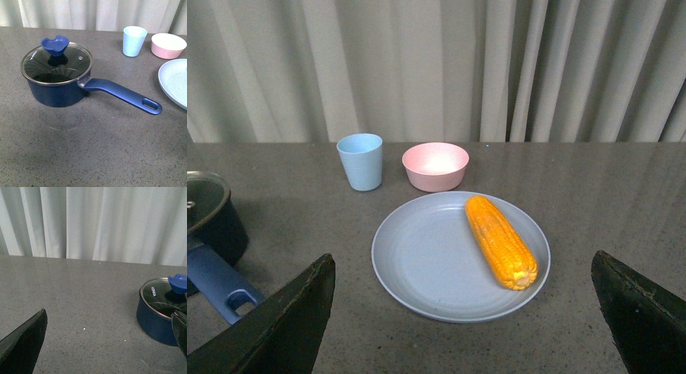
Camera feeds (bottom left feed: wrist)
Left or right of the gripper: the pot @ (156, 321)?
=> Right, as far as I can tell.
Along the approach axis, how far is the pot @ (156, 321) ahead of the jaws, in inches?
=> Close to 6.9 inches.
